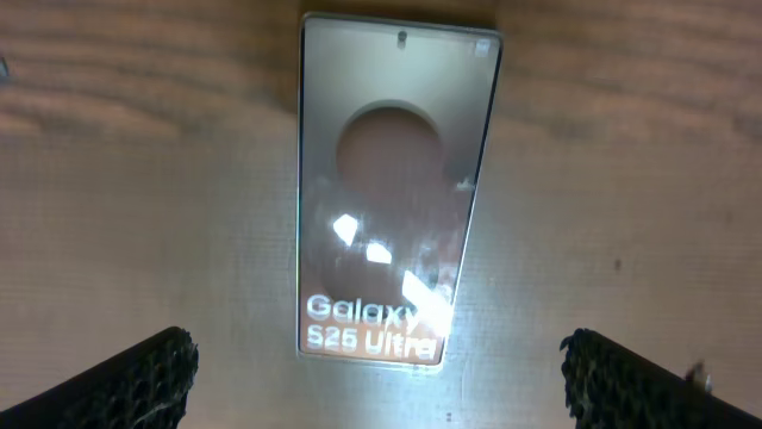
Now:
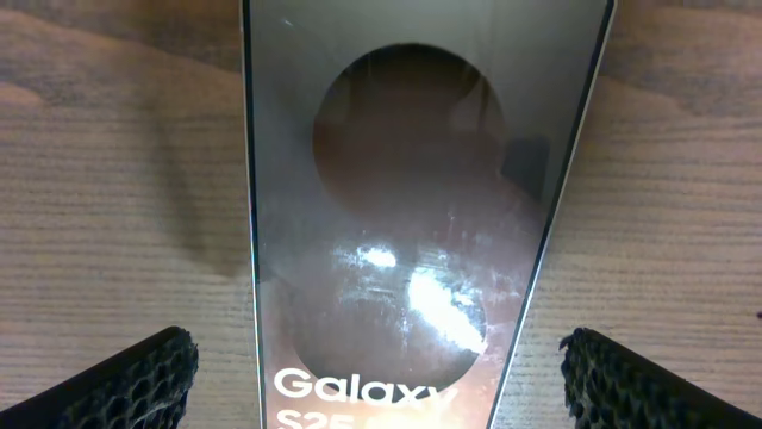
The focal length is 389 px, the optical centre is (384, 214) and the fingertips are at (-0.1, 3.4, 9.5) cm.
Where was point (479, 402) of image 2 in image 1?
[437, 318]
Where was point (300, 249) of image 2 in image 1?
[325, 220]
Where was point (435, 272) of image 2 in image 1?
[406, 237]
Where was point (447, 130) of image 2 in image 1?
[411, 154]
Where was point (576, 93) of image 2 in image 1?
[480, 134]
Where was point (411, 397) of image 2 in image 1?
[394, 314]
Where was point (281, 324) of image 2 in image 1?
[312, 267]
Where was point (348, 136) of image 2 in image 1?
[355, 155]
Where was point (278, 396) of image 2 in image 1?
[309, 314]
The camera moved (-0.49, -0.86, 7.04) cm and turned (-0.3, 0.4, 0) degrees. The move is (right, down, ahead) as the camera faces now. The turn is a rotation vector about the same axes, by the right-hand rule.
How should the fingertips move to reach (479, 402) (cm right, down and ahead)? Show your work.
Same point in image 1: (437, 318)
Lens distortion: small
Without the rotation = (437, 318) rotated by (0.3, -0.4, 0) degrees = (434, 316)
Disparity in y = 316 - 402 = -86 px
Pixels from centre = 316 - 214 = 102 px
Depth = (focal length * move down - pixels from centre * move ahead) / disparity = (389 * (-0.86) - 102 * 7.04) / (-86) = (-334.54 - 718.08) / (-86) = -1052.62 / (-86) = 12.2 cm
Right of the camera = (x - centre x) * depth / focal length = (479 - 384) * 12.2 / 389 = 3.0 cm
Down from the camera = (y - centre y) * depth / focal length = (402 - 214) * 12.2 / 389 = 5.9 cm
Offset = (right, down, depth) - fingertips = (3.0, 5.9, 12.2) - (-0.1, 3.4, 9.5) = (3.1, 2.5, 2.7) cm
Between the fingers? no
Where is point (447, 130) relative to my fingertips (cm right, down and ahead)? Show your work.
Same point in image 1: (411, 154)
Lens distortion: small
Without the rotation = (411, 154) rotated by (0.3, -0.4, 0) degrees = (408, 152)
Disparity in x = 408 - 447 = -39 px
Pixels from centre = 408 - 384 = 24 px
Depth = (focal length * move right - pixels from centre * move ahead) / disparity = (389 * (-0.49) - 24 * 7.04) / (-39) = (-190.61 - 168.96) / (-39) = -359.57 / (-39) = 9.2 cm
Right of the camera = (x - centre x) * depth / focal length = (447 - 384) * 9.2 / 389 = 1.5 cm
Down from the camera = (y - centre y) * depth / focal length = (130 - 214) * 9.2 / 389 = -2.0 cm
Offset = (right, down, depth) - fingertips = (1.5, -2.0, 9.2) - (-0.1, 3.4, 9.5) = (1.6, -5.4, -0.3) cm
Between the fingers? no
